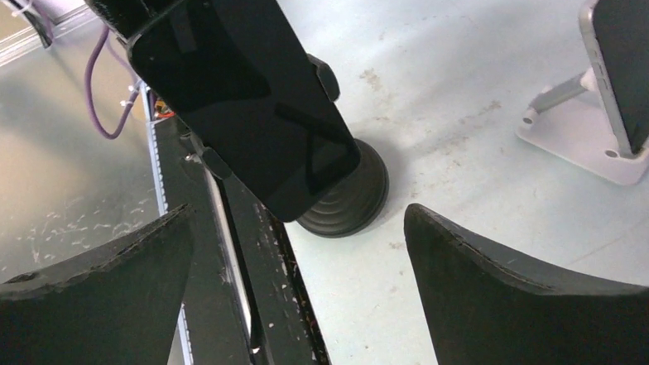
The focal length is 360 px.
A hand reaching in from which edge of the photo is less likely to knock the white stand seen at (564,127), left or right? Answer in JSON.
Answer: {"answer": "left"}
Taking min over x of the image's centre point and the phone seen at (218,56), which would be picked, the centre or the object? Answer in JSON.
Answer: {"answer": "the object"}
